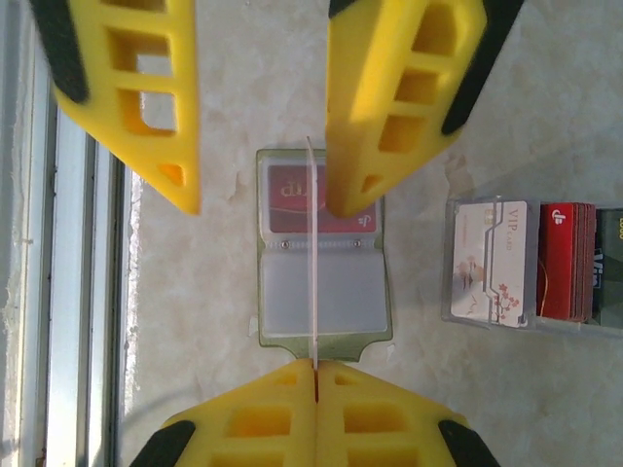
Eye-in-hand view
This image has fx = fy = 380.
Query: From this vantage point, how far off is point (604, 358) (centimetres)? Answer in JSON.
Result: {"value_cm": 34.9}
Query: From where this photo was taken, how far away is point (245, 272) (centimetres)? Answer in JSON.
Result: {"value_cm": 31.0}
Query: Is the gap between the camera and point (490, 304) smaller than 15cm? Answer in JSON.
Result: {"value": false}
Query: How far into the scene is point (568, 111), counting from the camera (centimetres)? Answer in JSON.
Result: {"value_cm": 35.3}
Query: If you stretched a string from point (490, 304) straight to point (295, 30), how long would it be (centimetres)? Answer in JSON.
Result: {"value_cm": 27.2}
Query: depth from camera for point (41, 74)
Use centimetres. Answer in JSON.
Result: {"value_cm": 29.6}
